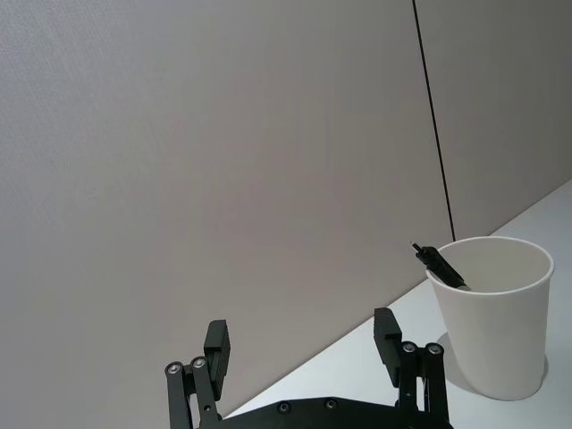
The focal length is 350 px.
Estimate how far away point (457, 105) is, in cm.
47.8
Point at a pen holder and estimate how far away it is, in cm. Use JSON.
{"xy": [495, 322], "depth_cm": 25.4}
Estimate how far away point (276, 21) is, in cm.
34.3
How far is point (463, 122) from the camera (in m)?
0.488
